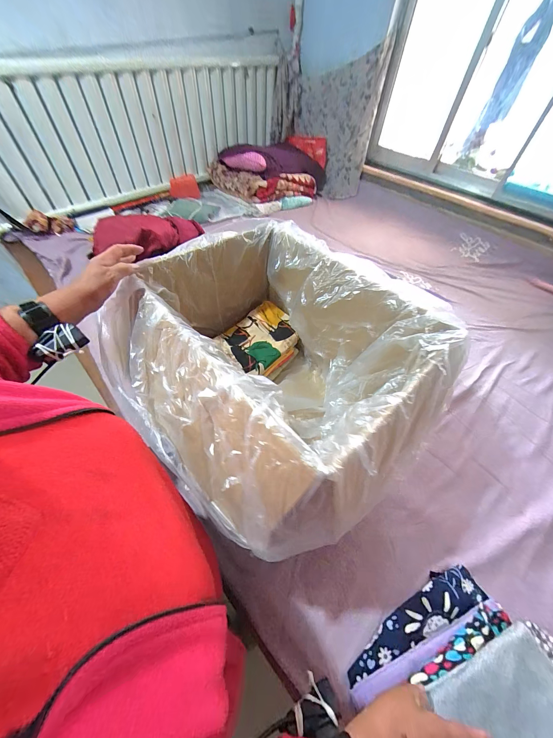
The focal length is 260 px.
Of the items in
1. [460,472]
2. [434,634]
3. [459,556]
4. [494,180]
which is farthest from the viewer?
[494,180]

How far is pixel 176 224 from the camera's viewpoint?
112.0 centimetres

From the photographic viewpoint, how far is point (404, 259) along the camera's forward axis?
54.05 inches

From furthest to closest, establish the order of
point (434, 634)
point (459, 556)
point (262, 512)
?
point (459, 556) > point (434, 634) > point (262, 512)

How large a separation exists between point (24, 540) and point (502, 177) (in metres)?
2.291

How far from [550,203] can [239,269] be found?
1.751m

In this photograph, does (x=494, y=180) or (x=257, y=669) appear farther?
(x=494, y=180)

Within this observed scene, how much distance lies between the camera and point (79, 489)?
0.720ft

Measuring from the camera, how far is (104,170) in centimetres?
134.2

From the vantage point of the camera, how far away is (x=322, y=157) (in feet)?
6.072

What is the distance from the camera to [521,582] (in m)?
0.544

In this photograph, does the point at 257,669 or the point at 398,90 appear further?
the point at 398,90

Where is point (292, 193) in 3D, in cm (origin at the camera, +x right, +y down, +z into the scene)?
(9.9, -109.8, 165.1)

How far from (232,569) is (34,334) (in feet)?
1.812

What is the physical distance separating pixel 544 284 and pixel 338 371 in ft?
4.589

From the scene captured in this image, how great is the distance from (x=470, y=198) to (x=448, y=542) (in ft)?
6.214

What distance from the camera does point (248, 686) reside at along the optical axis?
1.566 ft

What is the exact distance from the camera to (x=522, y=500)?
2.115 feet

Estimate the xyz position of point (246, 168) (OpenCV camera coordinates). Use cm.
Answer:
(-18.2, -121.3, 159.3)

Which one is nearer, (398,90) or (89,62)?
(89,62)

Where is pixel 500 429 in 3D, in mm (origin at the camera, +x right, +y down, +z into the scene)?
(654, 176, 770)

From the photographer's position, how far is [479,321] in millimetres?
1088

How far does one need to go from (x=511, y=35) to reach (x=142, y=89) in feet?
5.805
